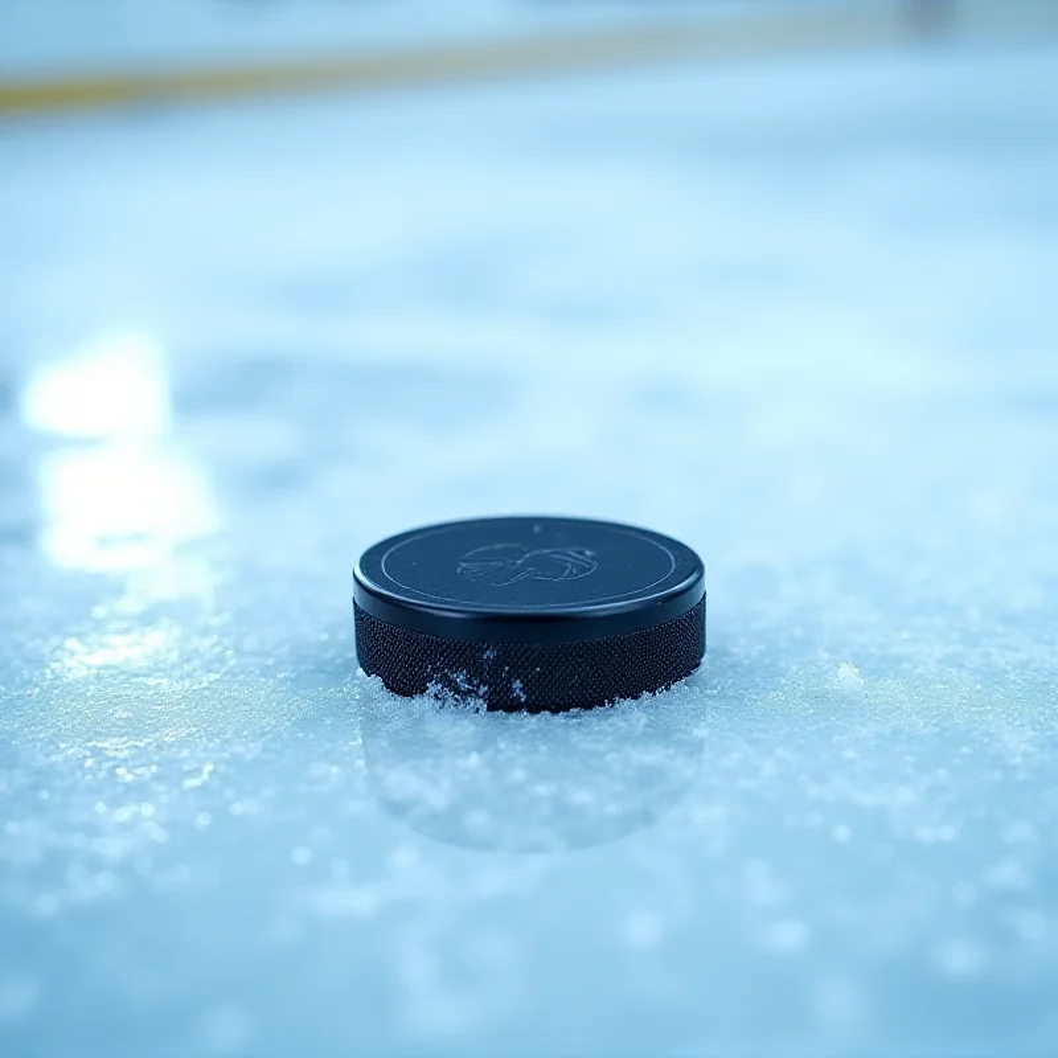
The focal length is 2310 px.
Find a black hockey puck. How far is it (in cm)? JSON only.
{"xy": [530, 612], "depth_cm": 48.4}
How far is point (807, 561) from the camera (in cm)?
64.3
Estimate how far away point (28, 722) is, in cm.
51.2
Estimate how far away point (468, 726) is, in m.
0.492
